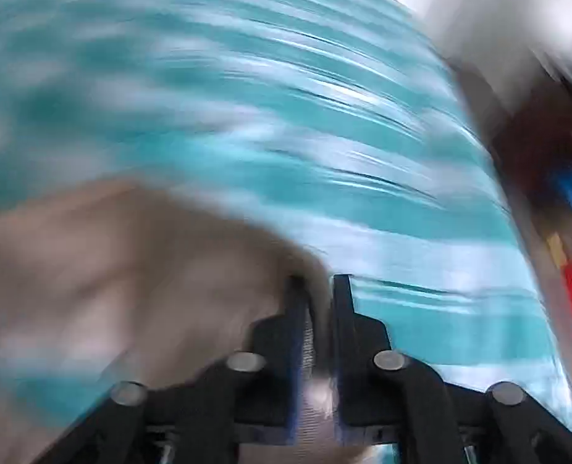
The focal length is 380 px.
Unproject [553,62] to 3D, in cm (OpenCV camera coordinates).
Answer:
(111.8, -68.6, 119.3)

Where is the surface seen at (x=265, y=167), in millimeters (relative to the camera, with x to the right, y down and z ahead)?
(-21, -68, 399)

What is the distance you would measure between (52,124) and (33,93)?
7.5cm

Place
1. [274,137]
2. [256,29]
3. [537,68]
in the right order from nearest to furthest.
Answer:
[274,137] → [256,29] → [537,68]

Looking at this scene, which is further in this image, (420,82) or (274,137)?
(420,82)

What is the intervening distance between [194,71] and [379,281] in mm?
352

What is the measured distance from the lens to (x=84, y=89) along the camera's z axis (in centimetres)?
40.4

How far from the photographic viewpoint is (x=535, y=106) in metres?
1.306

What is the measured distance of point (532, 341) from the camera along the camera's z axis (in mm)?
323

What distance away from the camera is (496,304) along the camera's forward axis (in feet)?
1.127

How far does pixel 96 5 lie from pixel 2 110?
0.290m

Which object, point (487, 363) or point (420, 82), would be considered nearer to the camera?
point (487, 363)

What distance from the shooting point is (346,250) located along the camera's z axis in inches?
14.18

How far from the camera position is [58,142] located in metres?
0.355

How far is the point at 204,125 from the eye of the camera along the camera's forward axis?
1.355ft

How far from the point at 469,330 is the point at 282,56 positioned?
444 millimetres

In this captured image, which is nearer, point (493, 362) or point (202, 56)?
point (493, 362)

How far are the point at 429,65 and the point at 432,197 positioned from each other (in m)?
0.340

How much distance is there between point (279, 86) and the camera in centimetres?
47.8

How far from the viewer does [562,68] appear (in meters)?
1.153

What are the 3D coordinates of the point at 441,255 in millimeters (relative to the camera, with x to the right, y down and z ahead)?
(159, 26, 371)

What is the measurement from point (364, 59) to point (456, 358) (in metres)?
0.477

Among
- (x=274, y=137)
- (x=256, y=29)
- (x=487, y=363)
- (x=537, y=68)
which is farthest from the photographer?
(x=537, y=68)
